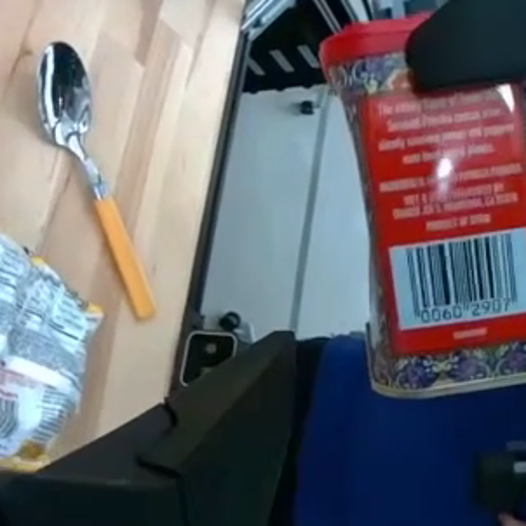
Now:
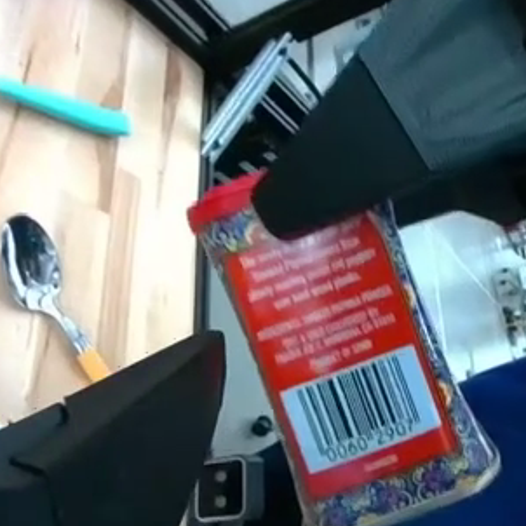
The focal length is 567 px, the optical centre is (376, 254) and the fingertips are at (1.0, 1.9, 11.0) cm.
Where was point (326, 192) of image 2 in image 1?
[492, 50]
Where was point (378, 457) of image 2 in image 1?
[469, 327]
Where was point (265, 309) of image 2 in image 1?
[393, 160]
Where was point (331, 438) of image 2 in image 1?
[429, 301]
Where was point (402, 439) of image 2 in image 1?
[496, 315]
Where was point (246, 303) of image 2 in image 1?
[373, 151]
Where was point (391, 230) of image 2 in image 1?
out of view
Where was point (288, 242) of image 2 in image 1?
[429, 98]
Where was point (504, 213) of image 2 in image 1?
out of view
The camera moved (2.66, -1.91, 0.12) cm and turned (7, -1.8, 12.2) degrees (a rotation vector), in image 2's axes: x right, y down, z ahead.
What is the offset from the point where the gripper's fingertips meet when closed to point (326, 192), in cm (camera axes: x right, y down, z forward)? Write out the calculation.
Match in image 1: (492, 50)
Lens distortion: small
Corrected for the turn = (492, 50) rotated by (-7, 1.8, -12.2) degrees = (469, 103)
Disparity in x = 469 − 326 = 143 px
Pixels from centre = 469 − 376 = 93 px
Depth = (focal length × move right − pixels from centre × move ahead) ÷ disparity = (567 × 2.66 − 93 × 0.12) ÷ 143 = (1508.22 − 11.16) ÷ 143 = 1497.06 ÷ 143 = 10.5 cm
Right of the camera = (x − centre x) × depth ÷ focal length = (326 − 376) × 10.5 ÷ 567 = -0.9 cm
Down from the camera = (y − centre y) × depth ÷ focal length = (192 − 254) × 10.5 ÷ 567 = -1.1 cm
Offset = (right, down, depth) − fingertips = (-0.9, -1.1, 10.5) − (1.0, 1.9, 11.0) = (-1.9, -3.0, -0.5) cm
Would closing now pinch that exact spot? no
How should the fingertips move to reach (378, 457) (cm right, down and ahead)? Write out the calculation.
Match in image 1: (469, 327)
Lens distortion: small
Corrected for the turn = (469, 327) rotated by (-7, 1.8, -12.2) degrees = (511, 375)
Disparity in x = 511 − 378 = 133 px
Pixels from centre = 511 − 376 = 135 px
Depth = (focal length × move right − pixels from centre × move ahead) ÷ disparity = (567 × 2.66 − 135 × 0.12) ÷ 133 = (1508.22 − 16.2) ÷ 133 = 1492.02 ÷ 133 = 11.2 cm
Right of the camera = (x − centre x) × depth ÷ focal length = (378 − 376) × 11.2 ÷ 567 = 0.0 cm
Down from the camera = (y − centre y) × depth ÷ focal length = (457 − 254) × 11.2 ÷ 567 = 4.0 cm
Offset = (right, down, depth) − fingertips = (0.0, 4.0, 11.2) − (1.0, 1.9, 11.0) = (-1.0, 2.1, 0.2) cm
Would closing now pinch that exact spot? no
